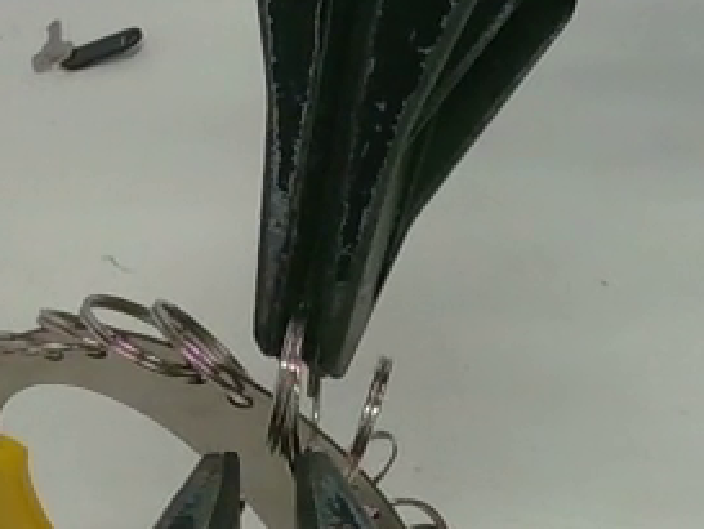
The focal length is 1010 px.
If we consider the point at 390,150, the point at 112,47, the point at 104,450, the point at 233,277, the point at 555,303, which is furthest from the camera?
the point at 112,47

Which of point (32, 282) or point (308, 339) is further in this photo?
point (32, 282)

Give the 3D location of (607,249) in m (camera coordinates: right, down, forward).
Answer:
(0.098, -0.005, 0.400)

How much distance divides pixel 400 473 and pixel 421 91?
221 mm

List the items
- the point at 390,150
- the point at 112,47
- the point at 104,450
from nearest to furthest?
the point at 390,150 < the point at 104,450 < the point at 112,47

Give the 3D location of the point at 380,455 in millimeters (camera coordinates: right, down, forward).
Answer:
(9, 65, 339)

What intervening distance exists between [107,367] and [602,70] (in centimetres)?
38.6

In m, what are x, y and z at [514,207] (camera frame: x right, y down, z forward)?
(0.066, -0.023, 0.423)

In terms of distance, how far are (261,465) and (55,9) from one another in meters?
0.512

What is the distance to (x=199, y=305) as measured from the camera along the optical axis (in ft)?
1.317

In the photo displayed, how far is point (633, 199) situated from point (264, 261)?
301mm

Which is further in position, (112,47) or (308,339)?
(112,47)

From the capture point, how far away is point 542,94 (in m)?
0.479

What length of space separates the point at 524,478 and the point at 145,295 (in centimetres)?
17.3

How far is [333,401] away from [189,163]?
0.165 meters

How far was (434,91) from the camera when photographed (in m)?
0.140

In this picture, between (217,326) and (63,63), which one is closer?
(217,326)

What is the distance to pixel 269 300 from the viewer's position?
0.147m

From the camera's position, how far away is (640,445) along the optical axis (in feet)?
1.085

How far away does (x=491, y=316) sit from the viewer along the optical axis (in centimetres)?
38.1

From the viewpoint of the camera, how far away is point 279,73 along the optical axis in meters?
0.134

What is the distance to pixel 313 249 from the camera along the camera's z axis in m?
0.144

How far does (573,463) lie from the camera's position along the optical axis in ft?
1.076
